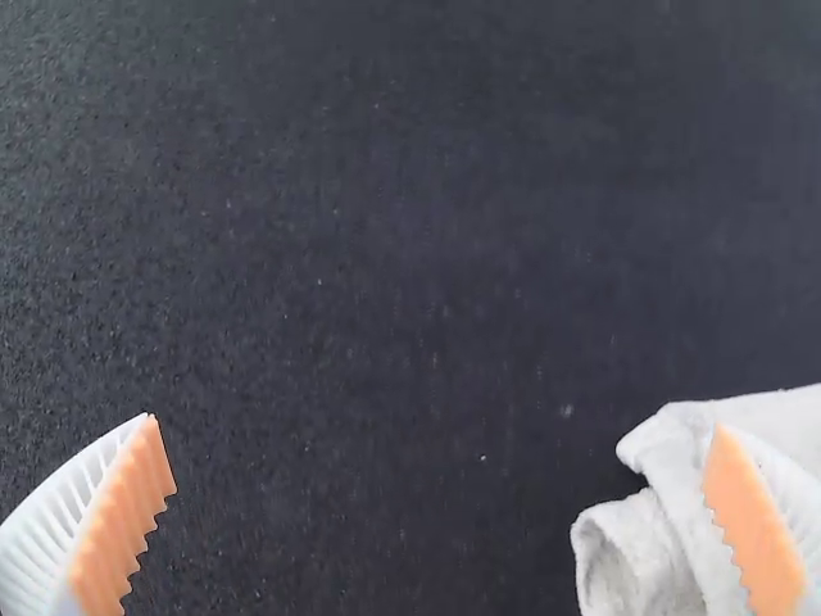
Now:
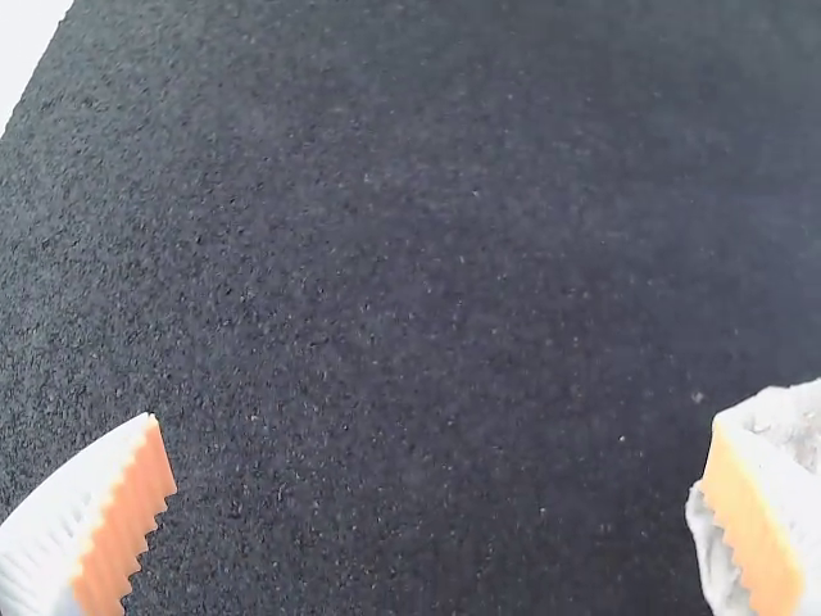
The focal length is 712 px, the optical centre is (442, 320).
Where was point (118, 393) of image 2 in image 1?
[9, 429]
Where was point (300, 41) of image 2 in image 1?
[173, 65]
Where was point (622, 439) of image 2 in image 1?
[484, 458]
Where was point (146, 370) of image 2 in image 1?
[32, 406]
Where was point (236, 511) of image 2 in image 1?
hidden
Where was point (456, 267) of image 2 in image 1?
[313, 289]
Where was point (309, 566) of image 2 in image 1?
[182, 591]
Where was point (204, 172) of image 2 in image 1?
[80, 208]
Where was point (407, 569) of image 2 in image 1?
[271, 592]
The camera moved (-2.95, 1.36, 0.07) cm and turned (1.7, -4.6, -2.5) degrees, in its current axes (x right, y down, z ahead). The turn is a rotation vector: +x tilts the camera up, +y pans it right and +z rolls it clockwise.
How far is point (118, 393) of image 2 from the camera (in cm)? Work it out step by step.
In image 1: (9, 429)
Lens distortion: too large to triangulate
Estimated depth ≈ 20.6 cm
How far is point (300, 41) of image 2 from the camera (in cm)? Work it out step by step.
In image 1: (173, 65)
Lens distortion: too large to triangulate
Estimated depth ≈ 28.9 cm
